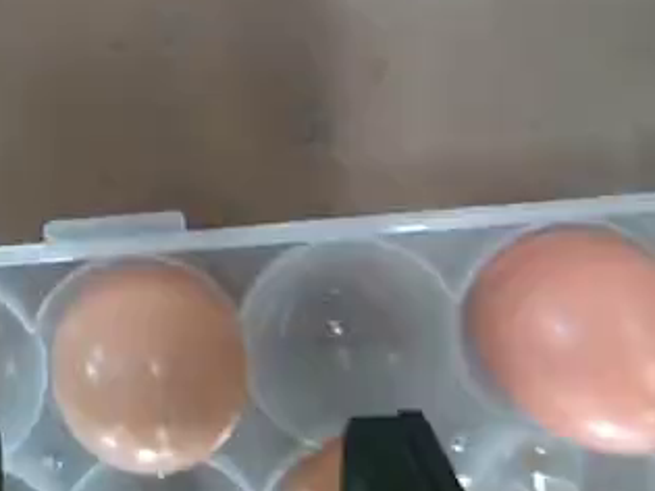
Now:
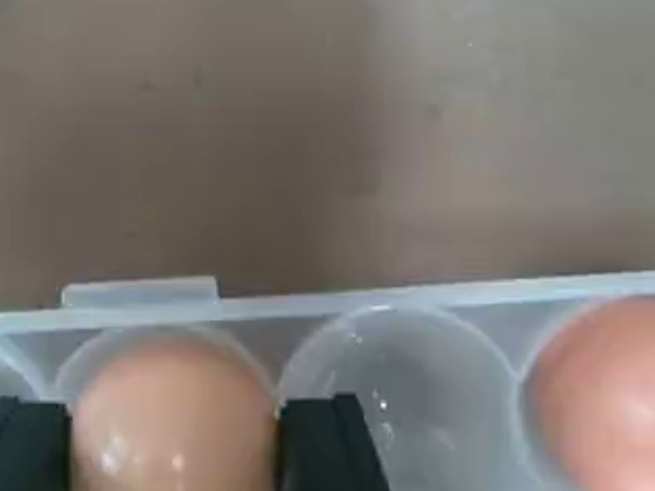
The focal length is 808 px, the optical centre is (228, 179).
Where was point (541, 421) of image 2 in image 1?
[476, 337]
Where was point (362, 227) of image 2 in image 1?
[318, 172]
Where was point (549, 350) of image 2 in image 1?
[482, 273]
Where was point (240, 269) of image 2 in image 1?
[207, 212]
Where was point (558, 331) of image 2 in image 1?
[491, 258]
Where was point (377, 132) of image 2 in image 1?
[330, 84]
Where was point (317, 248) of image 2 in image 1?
[277, 192]
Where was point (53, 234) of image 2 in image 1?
[34, 183]
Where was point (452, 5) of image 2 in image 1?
out of view
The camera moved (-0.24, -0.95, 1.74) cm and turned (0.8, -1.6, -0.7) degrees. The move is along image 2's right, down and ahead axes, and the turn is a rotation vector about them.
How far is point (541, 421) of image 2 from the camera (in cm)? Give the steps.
In image 1: (476, 337)
Lens distortion: small
Corrected for the turn = (476, 337) rotated by (-0.8, 1.6, 0.7) degrees = (500, 353)
Shift in y = 353 - 421 = -68 px
Pixels from centre = 353 - 179 = 174 px
Depth = (focal length * move down - pixels from centre * move ahead) / shift = (808 * (-0.95) - 174 * 1.74) / (-68) = (-767.6 - 302.76) / (-68) = -1070.36 / (-68) = 15.7 cm
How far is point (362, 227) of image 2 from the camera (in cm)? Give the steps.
In image 1: (318, 172)
Lens distortion: small
Corrected for the turn = (318, 172) rotated by (-0.8, 1.6, 0.7) degrees = (341, 185)
Shift in y = 185 - 227 = -42 px
Pixels from centre = 185 - 179 = 6 px
Depth = (focal length * move down - pixels from centre * move ahead) / shift = (808 * (-0.95) - 6 * 1.74) / (-42) = (-767.6 - 10.44) / (-42) = -778.04 / (-42) = 18.5 cm
